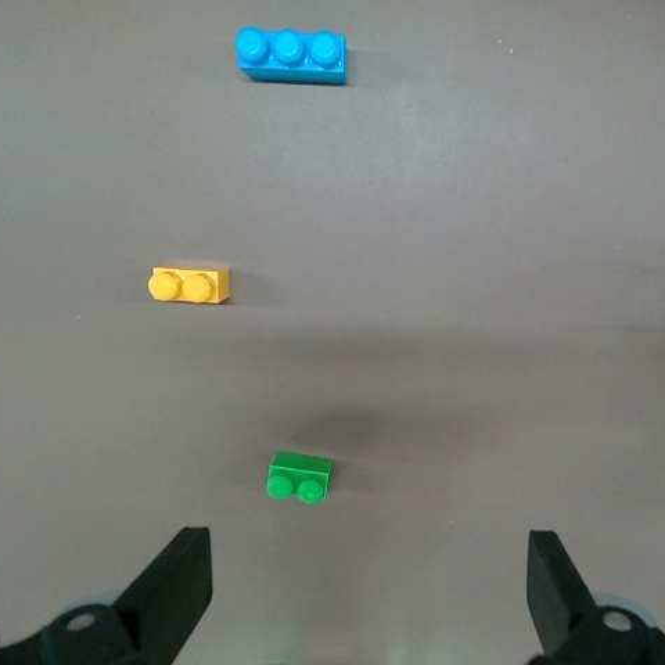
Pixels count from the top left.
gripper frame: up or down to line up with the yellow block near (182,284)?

up

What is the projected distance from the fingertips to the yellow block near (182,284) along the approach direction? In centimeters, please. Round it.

35

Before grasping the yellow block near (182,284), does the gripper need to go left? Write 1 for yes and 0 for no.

1

